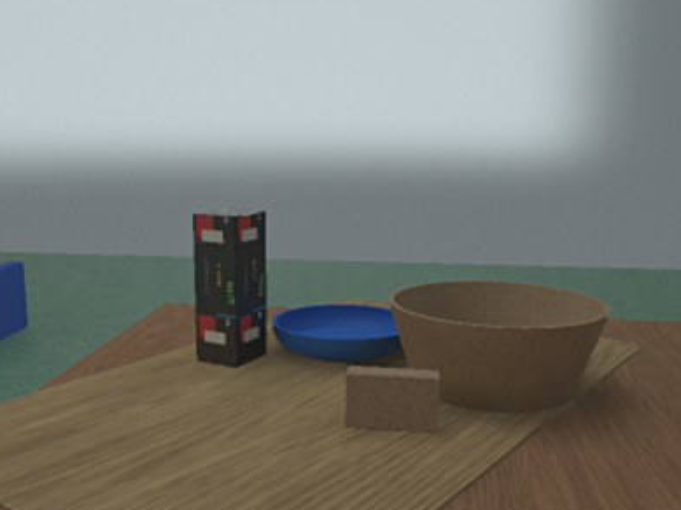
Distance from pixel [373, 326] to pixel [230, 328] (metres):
0.17
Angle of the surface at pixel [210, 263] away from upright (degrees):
0
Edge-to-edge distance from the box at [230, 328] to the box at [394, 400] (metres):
0.15
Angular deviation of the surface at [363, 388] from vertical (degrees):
0
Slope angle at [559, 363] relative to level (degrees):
71
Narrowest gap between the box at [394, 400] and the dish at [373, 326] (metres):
0.11
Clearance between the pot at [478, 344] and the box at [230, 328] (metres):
0.12
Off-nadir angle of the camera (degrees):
81
